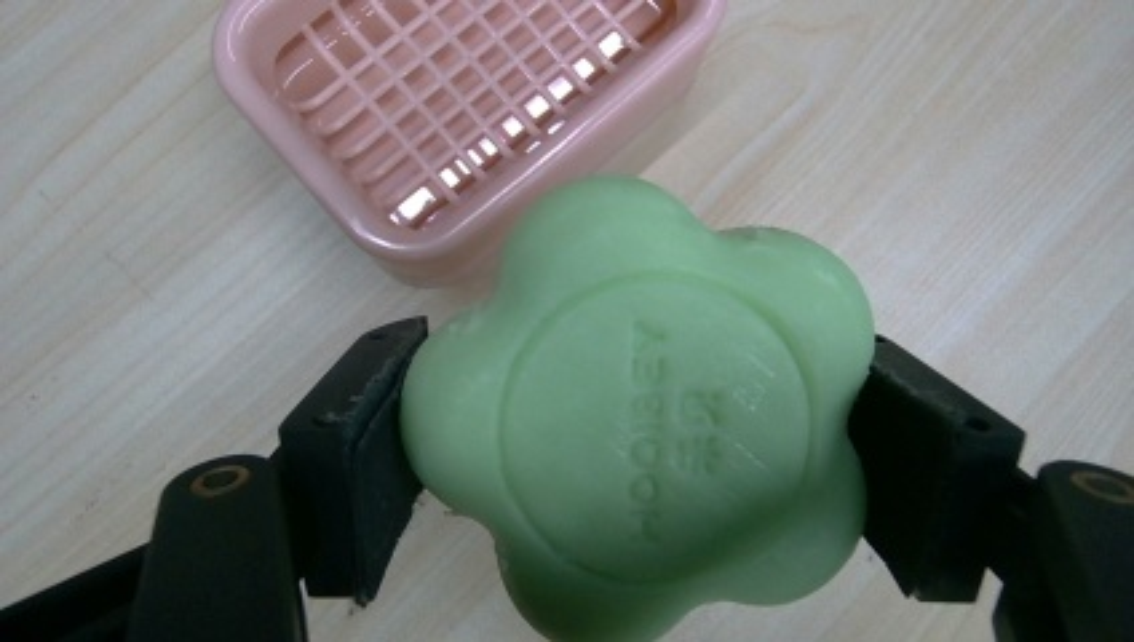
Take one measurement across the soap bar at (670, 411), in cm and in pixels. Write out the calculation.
Actual size ≈ 5.8 cm
Opposite edges: (405, 398), (843, 421)
Size in the image = √((843 - 405)² + (421 - 398)²) = 439 px
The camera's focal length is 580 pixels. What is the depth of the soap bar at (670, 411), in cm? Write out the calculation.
Depth = focal length · actual size / size in the image = 580 · 5.8 / 439 = 7.7 cm
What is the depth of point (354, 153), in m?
0.16
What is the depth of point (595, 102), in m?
0.15
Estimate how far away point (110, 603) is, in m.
0.06
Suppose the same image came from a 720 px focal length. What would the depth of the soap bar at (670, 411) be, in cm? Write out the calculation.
Depth = focal length · actual size / size in the image = 720 · 5.8 / 439 = 9.5 cm
